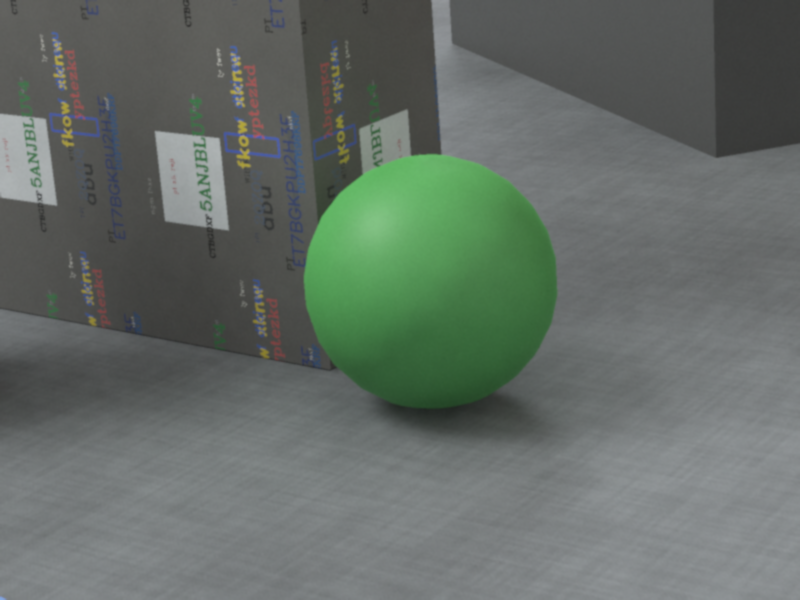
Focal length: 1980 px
Q: Next, the distance between the surface at <395, 317> and the ball at <431, 281>. Answer in a sentence.
A: It comes to 1.3cm.
Q: Next, the distance between the surface at <443, 249> and the surface at <205, 230>. Answer in a sentence.
A: It comes to 10.4cm.
Q: Next, the distance between the surface at <462, 146> and the surface at <661, 211>. Answer in a sentence.
A: It comes to 12.5cm.
